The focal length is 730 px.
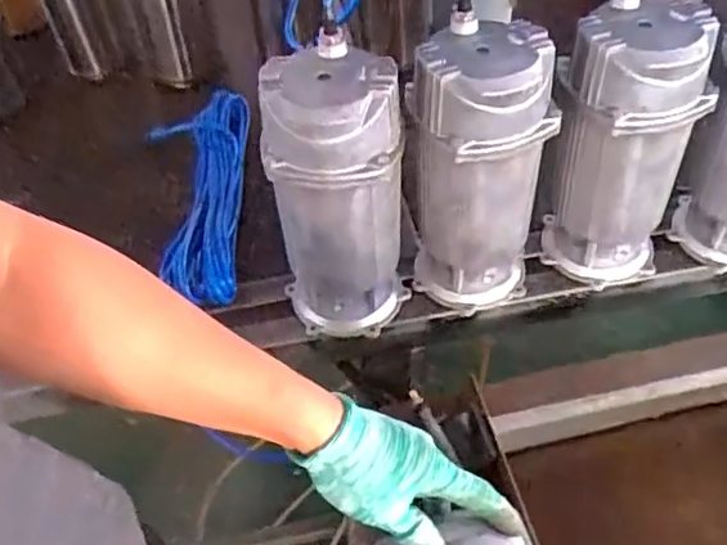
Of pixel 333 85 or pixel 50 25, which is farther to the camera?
pixel 50 25

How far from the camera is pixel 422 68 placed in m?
0.66

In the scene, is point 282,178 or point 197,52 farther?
point 197,52

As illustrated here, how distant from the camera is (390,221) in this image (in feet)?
2.40

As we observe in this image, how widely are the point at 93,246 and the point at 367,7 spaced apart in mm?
863

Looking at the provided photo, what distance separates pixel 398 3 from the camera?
1.16 meters

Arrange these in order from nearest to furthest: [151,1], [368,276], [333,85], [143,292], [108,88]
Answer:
[143,292] < [333,85] < [368,276] < [151,1] < [108,88]

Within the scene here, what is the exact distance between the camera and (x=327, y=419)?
19.55 inches

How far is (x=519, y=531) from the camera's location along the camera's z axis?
0.55m

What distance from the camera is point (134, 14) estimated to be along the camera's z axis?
3.752 feet

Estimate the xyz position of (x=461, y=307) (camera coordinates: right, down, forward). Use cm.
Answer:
(11.3, 4.1, 84.5)

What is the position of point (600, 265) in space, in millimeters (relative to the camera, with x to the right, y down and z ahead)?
(273, -8, 847)

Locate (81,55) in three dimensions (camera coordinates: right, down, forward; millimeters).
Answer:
(-465, -358, 1211)

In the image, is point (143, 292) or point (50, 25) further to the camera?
point (50, 25)

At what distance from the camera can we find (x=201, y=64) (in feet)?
3.82

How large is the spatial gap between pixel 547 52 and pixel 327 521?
97.1 centimetres

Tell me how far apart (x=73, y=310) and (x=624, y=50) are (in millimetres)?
511

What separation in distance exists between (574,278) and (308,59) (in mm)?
408

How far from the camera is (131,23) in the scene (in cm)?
115.6

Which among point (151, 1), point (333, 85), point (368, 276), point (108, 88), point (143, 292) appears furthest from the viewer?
point (108, 88)

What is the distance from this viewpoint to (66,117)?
1.26 metres

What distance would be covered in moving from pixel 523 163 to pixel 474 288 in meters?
0.20

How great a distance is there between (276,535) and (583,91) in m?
0.97
